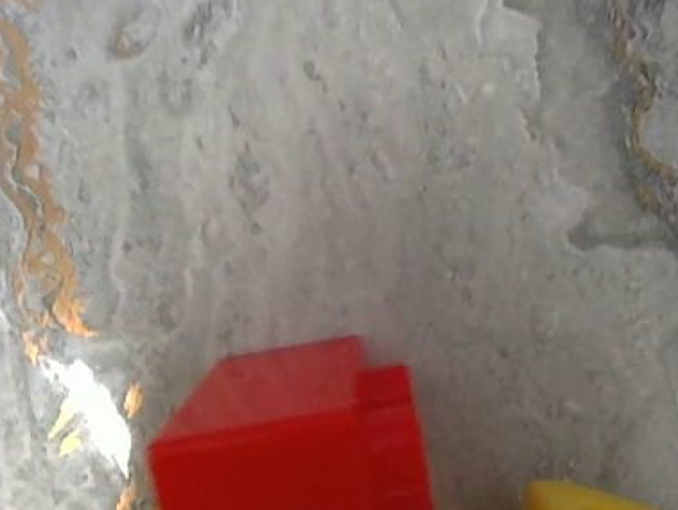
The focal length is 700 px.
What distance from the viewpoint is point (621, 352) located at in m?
0.09

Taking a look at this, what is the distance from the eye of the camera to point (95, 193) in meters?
0.09

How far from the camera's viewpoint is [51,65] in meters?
0.09

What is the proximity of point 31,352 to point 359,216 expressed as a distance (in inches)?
1.86

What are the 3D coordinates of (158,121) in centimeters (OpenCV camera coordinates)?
(-2.3, -1.7, 9.1)

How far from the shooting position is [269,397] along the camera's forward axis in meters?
0.07

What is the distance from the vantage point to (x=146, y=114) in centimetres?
9.1

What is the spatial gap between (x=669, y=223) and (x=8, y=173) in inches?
3.39

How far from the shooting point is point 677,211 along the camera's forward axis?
0.09m

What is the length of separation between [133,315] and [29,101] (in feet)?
0.10

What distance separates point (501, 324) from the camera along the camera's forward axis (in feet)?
0.30

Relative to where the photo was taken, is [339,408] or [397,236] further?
[397,236]

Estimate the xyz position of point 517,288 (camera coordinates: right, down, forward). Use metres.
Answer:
(0.023, 0.004, 0.090)

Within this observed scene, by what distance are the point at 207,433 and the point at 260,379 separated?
0.01m

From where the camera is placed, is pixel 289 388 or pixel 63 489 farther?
pixel 63 489

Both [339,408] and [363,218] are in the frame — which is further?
[363,218]

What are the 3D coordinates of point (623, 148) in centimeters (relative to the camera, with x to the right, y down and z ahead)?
(3.7, -1.4, 8.8)

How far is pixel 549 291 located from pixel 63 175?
65mm

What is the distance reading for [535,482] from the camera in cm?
8.7

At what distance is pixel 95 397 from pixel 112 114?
37 millimetres

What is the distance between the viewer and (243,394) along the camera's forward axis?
74 millimetres
